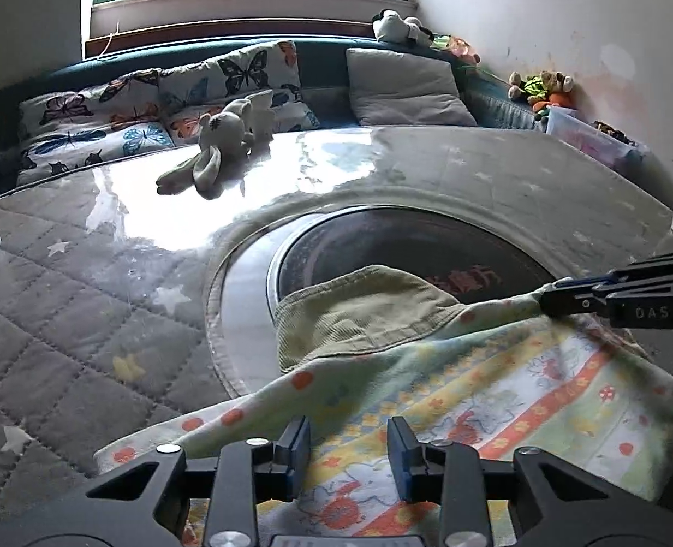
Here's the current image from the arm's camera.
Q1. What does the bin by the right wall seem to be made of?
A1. It seems to be made of translucent plastic.

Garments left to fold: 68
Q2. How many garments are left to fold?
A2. 68 garments

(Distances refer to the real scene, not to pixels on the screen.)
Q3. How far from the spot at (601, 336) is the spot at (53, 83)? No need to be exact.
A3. 1803 millimeters

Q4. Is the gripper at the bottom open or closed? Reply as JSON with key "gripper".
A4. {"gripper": "open"}

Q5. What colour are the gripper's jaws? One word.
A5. Black

